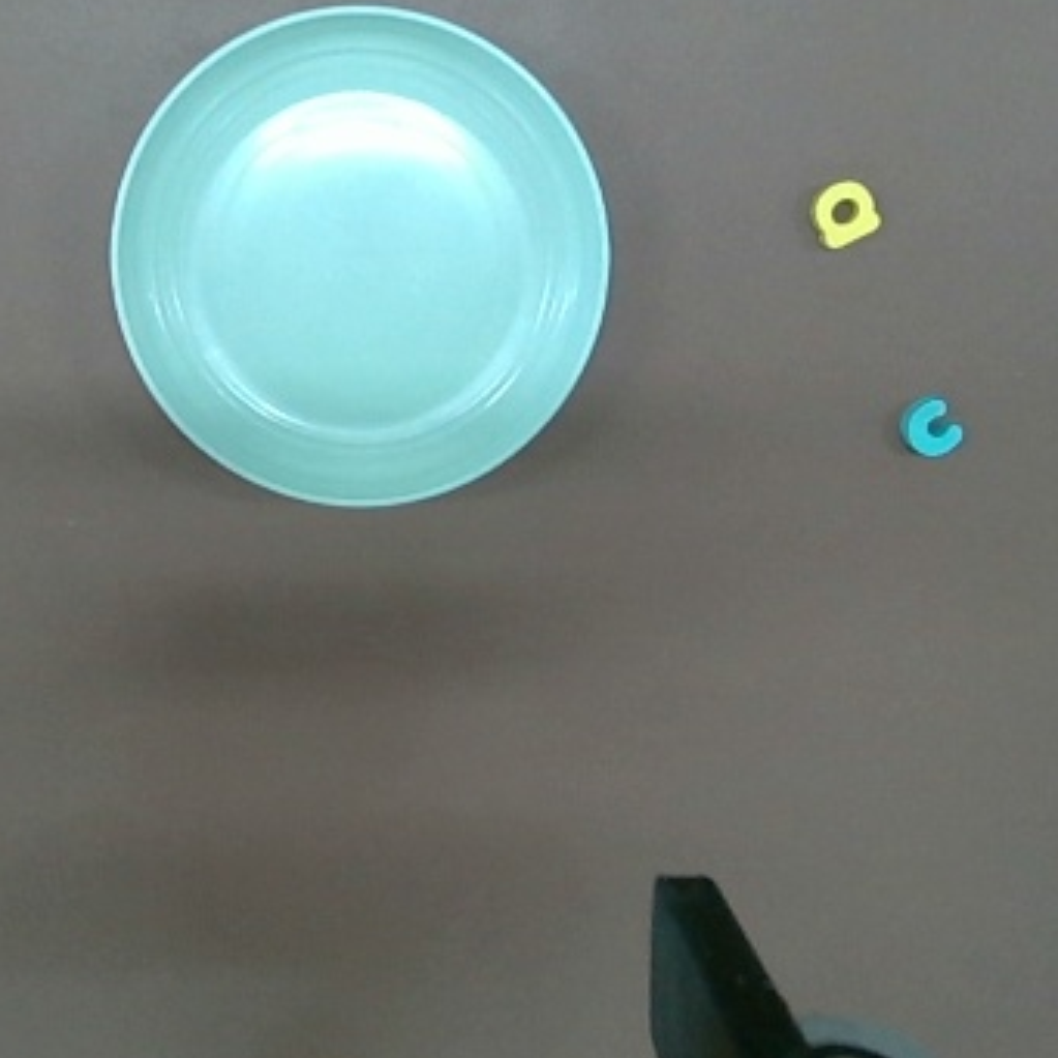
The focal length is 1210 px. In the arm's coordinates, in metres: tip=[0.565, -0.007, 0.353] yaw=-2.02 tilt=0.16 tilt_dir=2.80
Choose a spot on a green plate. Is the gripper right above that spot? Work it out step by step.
Green plate: pixel (361, 218)
Where the gripper would land: (336, 394)
Error right in the image ≈ 0.012 m
Error up in the image ≈ 0.072 m
Image right, in the arm's axes = (cos(yaw), sin(yaw)) = (cos(-2.02), sin(-2.02)) = (-0.434, -0.901)
Image up, in the arm's axes = (-sin(yaw), cos(yaw)) = (0.901, -0.434)
Move = error right × image right + error up × image up = 0.012 × (-0.434, -0.901) + 0.072 × (0.901, -0.434) = (0.060, -0.042) m
Goal = tip + move = (0.565, -0.007) + (0.060, -0.042) = (0.625, -0.049) m
Distance to move = √(0.060² + (-0.042)²) = 0.073 m
Lined up (within 0.02 m)? 0.073 ≥ 0.02, so no
